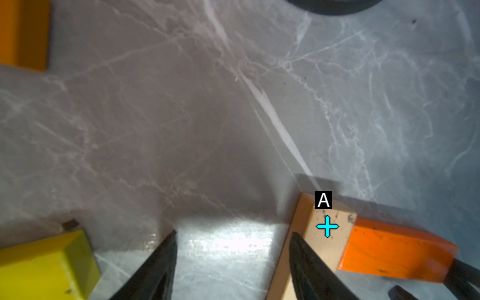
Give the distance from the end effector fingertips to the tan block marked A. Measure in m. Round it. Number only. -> 0.05
